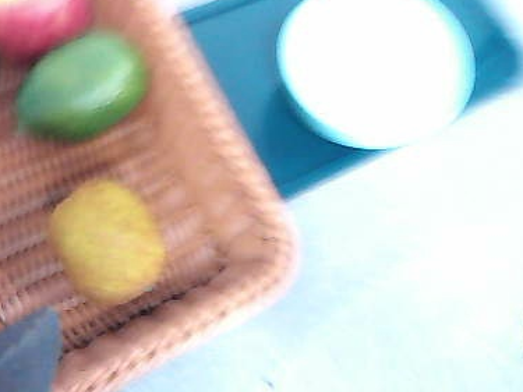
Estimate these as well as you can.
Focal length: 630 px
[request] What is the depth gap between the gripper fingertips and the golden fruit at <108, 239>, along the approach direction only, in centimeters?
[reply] About 20.7cm along the axis.
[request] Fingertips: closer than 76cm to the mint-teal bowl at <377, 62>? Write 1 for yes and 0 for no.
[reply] 1
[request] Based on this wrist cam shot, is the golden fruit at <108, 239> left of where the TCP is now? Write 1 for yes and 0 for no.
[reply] 1
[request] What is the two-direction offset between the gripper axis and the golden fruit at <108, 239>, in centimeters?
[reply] It's 10.4cm to the left and 8.7cm down in the gripper's frame.
